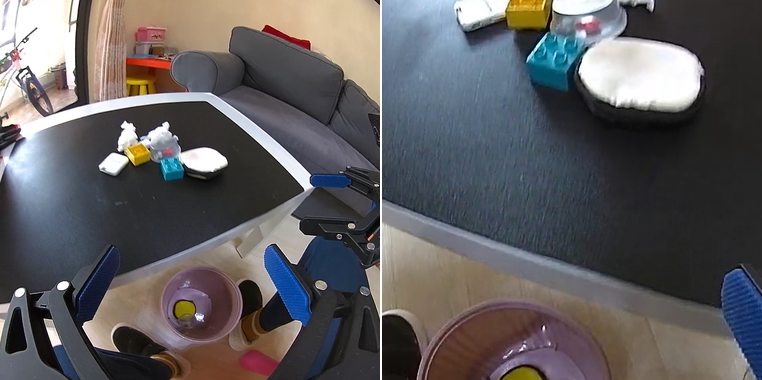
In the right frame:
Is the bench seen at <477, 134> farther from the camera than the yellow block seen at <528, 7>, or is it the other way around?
yellow block
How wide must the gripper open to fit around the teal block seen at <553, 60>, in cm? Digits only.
3.3
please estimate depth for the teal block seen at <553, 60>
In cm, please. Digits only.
28.4
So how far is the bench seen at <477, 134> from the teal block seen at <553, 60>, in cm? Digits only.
7.1
